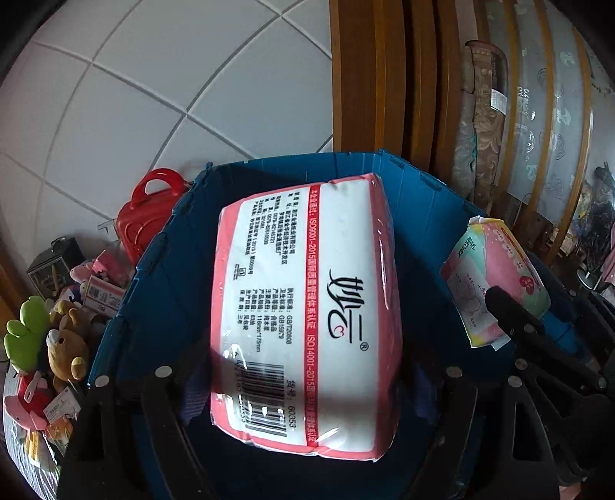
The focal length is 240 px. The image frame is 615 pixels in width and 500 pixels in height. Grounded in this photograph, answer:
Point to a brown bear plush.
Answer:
(66,346)

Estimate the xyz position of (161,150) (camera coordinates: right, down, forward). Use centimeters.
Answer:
(-42.3, -32.0, 53.7)

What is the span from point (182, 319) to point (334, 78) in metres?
0.68

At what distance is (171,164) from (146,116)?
6.92 inches

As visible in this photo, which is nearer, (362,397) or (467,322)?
(362,397)

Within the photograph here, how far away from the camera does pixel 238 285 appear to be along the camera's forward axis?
9.0cm

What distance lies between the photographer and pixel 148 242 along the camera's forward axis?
20.60 inches

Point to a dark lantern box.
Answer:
(53, 260)

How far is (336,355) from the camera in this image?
0.07m

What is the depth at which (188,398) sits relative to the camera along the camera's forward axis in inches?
2.49

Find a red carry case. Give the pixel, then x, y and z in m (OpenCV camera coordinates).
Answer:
(149, 215), at (-0.394, -0.112, 0.491)

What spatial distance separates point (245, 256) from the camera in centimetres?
9.2

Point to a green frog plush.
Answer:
(22,330)

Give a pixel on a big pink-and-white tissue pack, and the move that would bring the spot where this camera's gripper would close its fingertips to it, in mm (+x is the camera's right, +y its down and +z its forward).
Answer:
[307,315], offset (1, -16, -53)

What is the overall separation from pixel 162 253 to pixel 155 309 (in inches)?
2.27

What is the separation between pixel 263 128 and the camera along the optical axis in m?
0.61

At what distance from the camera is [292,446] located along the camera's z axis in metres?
0.07

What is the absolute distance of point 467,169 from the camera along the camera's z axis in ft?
2.41

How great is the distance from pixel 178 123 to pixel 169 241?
1.701 feet

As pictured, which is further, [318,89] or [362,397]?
[318,89]

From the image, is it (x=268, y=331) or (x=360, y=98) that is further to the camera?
(x=360, y=98)

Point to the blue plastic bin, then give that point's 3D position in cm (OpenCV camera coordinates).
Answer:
(173, 270), at (-14.0, 1.1, 22.0)

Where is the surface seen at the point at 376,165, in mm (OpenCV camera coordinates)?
(158, -215, 489)
